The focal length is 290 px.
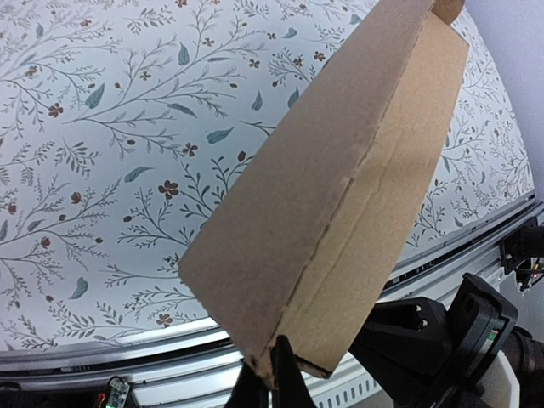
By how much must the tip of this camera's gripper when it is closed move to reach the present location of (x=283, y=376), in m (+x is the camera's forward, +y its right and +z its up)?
(-0.025, 0.004, 0.005)

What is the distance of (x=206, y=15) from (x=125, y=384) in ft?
1.256

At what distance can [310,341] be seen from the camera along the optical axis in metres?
0.110

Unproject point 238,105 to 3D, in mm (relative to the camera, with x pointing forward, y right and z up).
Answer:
(307, -34, 103)

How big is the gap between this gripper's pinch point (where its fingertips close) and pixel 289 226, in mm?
49

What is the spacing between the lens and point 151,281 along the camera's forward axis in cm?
25.6

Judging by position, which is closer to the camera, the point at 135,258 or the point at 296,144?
the point at 296,144

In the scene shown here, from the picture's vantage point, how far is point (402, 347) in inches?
4.97

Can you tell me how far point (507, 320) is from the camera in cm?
10.3

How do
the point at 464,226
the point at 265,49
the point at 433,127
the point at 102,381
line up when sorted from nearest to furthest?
the point at 102,381
the point at 433,127
the point at 265,49
the point at 464,226

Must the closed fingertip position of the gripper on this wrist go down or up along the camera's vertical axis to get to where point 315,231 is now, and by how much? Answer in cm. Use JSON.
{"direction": "up", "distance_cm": 4.1}

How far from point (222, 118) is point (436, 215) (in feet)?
1.035

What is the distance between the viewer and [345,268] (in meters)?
0.118

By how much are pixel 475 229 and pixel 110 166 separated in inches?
20.63

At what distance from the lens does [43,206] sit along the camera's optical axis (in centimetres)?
23.4

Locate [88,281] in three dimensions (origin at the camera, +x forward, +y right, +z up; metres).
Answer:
(0.238, -0.176, -0.080)

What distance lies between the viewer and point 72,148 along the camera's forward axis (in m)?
0.250

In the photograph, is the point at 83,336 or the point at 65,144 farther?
the point at 65,144

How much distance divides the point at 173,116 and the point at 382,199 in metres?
0.237

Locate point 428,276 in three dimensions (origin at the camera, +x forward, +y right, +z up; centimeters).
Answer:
(34.8, 21.9, -10.6)

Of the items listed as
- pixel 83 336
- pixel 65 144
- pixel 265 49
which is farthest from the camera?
pixel 265 49

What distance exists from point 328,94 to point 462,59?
0.393ft

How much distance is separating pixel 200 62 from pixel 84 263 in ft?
0.822

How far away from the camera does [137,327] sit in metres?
0.244

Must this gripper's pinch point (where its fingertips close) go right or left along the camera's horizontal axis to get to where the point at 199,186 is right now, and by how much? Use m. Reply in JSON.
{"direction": "left", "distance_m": 0.070}

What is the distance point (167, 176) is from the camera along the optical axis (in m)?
0.276

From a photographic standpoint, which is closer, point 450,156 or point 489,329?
point 489,329
